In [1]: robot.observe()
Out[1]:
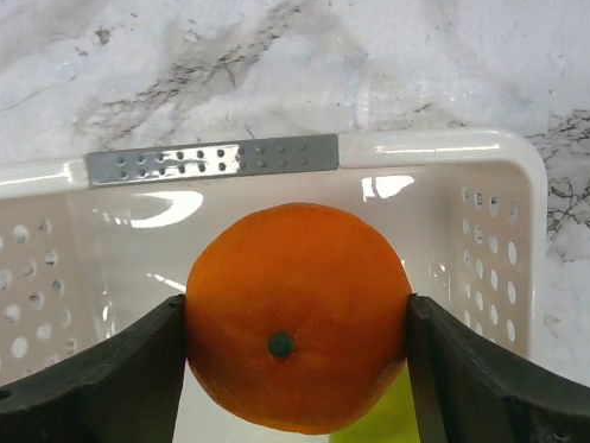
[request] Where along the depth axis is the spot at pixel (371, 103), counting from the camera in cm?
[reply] 22.3 centimetres
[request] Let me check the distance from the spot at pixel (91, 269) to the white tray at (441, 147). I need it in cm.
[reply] 18.5 centimetres
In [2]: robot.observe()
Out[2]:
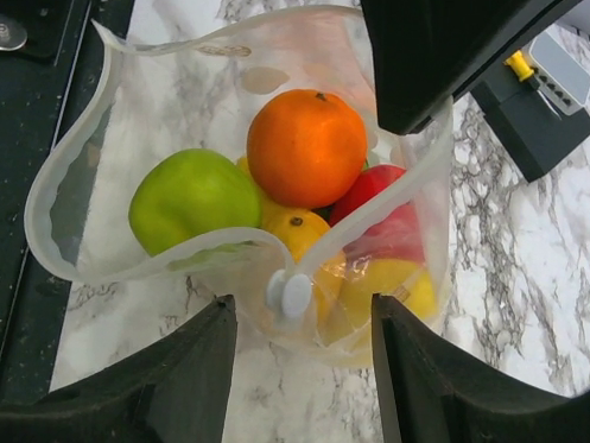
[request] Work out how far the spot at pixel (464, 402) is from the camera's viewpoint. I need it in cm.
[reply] 6.2 centimetres
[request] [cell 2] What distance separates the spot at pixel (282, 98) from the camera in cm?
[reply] 27.4 centimetres
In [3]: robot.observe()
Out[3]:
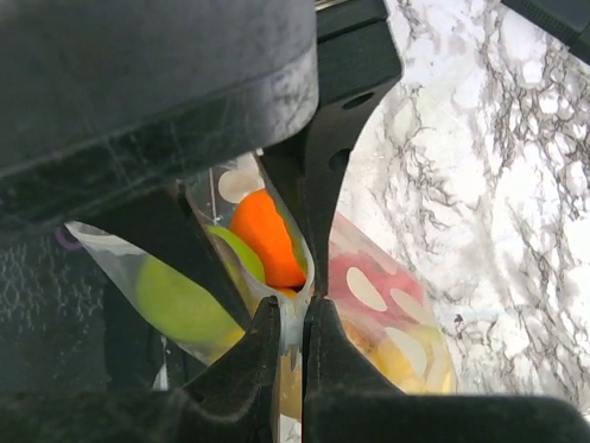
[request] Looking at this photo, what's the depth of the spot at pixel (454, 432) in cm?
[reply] 3.0 centimetres
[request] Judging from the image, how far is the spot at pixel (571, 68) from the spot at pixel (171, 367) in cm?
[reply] 55.6 centimetres
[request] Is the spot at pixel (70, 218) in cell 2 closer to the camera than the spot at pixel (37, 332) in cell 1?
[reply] nope
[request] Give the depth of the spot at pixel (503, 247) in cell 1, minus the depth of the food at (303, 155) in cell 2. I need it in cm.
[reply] -9.5 centimetres
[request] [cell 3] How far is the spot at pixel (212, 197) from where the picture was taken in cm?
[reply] 51.6 centimetres
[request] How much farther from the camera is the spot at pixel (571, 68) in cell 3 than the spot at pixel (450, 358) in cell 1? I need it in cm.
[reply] 43.5 centimetres
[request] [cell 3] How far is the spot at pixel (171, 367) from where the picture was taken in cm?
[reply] 47.6 centimetres
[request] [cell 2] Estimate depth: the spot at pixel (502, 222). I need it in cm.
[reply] 51.2 centimetres
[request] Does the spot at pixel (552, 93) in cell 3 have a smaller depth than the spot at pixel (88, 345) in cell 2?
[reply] nope
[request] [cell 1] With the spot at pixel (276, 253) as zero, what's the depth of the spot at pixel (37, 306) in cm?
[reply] 8.5 centimetres
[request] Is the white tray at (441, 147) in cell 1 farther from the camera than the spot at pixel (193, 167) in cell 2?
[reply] nope
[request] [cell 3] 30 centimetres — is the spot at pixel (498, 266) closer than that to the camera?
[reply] nope
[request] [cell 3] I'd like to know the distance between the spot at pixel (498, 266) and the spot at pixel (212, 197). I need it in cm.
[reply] 31.2 centimetres
